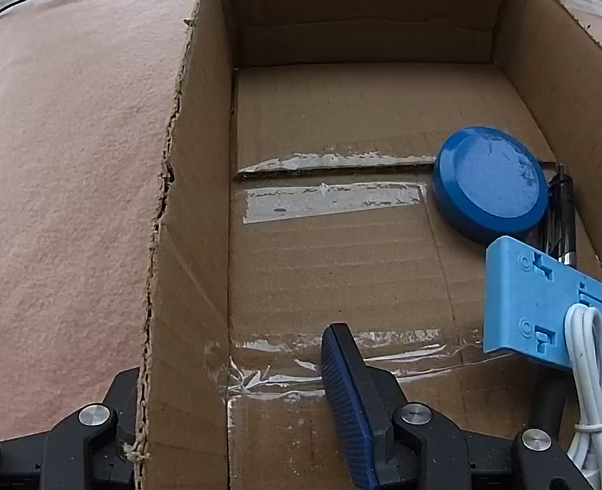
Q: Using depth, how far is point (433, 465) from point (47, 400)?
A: Close to 12.6 cm.
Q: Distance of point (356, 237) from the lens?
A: About 15.3 cm.
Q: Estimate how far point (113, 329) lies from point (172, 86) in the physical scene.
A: Around 13.7 cm, point to point.
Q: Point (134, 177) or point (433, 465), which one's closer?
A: Point (433, 465) is the nearer one.
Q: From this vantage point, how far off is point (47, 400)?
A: Somewhere near 12.1 cm.
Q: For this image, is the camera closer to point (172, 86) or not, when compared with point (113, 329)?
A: no
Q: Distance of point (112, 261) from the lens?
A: 15.0 cm from the camera.
